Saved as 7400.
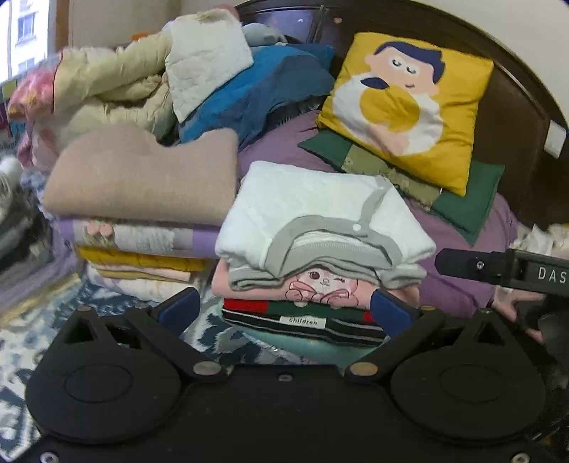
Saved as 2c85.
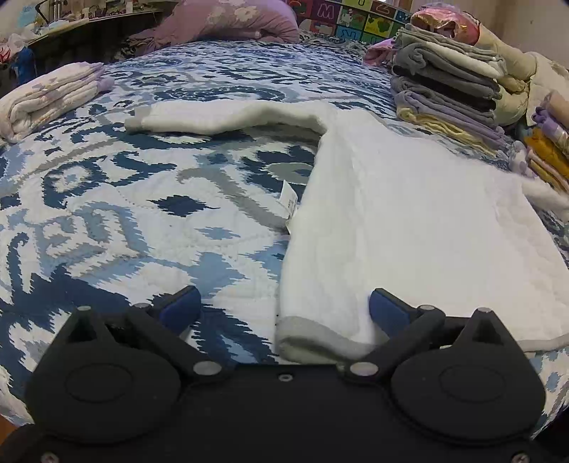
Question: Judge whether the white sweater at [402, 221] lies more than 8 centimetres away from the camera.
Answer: yes

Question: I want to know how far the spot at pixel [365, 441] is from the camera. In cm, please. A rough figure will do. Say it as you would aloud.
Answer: four centimetres

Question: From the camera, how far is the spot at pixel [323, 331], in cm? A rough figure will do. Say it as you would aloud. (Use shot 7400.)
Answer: twenty-six centimetres

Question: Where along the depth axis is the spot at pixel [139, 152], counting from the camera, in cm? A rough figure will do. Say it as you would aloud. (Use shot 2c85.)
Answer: twenty-two centimetres

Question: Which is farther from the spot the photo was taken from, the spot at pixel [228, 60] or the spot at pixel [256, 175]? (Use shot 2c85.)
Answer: the spot at pixel [228, 60]

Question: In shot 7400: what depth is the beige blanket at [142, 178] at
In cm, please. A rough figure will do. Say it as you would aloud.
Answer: twenty-two centimetres

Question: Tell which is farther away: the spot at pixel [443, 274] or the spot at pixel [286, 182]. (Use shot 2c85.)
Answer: the spot at pixel [286, 182]

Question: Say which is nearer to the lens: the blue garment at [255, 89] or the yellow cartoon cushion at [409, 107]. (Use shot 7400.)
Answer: the yellow cartoon cushion

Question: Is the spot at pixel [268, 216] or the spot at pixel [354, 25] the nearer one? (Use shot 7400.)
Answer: the spot at pixel [268, 216]

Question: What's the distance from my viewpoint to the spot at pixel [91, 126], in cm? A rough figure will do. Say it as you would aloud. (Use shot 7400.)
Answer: fifty-one centimetres

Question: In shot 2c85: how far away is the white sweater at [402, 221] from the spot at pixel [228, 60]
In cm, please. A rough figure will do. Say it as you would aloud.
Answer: sixty-six centimetres

